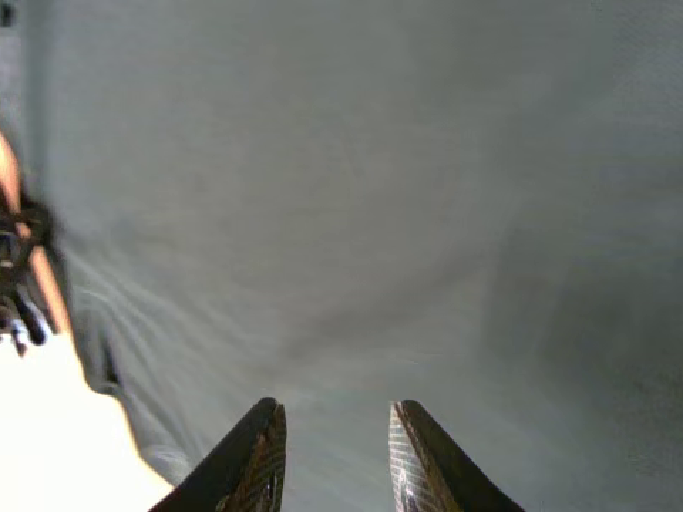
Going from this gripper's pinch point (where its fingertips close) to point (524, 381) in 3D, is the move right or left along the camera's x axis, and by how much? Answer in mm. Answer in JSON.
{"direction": "right", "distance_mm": 59}

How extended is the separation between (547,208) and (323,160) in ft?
0.270

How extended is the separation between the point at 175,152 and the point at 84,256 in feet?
0.755

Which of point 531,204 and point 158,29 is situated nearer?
point 531,204

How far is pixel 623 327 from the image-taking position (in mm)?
120

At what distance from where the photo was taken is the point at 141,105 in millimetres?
252

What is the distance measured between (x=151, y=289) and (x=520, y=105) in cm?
28.7

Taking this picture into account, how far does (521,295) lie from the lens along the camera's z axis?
0.447ft

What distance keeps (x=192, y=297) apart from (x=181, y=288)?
0.013 m

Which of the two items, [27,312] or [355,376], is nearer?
[355,376]

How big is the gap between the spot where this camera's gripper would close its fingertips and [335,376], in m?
0.120

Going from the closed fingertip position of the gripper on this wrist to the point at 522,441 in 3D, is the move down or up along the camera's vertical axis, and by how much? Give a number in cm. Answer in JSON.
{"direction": "down", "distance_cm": 2.7}

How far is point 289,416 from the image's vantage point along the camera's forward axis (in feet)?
0.841

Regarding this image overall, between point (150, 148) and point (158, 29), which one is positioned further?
point (150, 148)

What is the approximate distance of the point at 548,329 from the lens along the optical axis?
13.4 cm

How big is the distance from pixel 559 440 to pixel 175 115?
21.7 cm

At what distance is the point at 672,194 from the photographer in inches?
4.06

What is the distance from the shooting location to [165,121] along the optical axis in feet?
0.788

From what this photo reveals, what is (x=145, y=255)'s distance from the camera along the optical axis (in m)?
0.318

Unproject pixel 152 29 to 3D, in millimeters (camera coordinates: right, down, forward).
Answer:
(-91, -109, 219)

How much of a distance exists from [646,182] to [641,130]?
1.2cm

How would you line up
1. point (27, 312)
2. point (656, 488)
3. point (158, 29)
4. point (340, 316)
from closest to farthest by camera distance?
point (656, 488) < point (340, 316) < point (158, 29) < point (27, 312)

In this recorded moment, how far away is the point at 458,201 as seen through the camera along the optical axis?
0.459 feet

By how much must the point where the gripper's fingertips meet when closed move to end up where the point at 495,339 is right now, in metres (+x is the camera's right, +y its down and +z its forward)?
(0.051, -0.008, 0.053)

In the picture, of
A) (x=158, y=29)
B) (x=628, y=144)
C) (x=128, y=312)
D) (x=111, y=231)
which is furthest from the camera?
(x=128, y=312)

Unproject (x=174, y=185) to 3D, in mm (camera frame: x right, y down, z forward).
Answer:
(-94, -40, 258)

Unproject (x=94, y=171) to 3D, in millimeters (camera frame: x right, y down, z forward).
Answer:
(-178, -61, 330)
